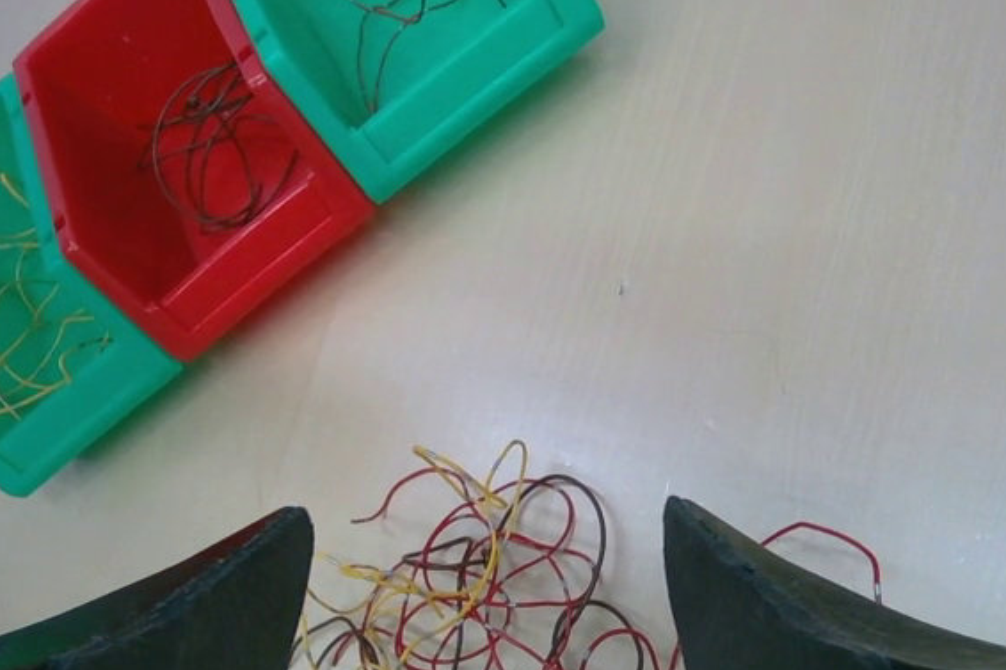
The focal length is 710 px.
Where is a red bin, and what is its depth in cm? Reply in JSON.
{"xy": [196, 192], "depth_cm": 38.6}
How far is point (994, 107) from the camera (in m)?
0.236
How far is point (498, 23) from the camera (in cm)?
27.4
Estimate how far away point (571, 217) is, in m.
0.294
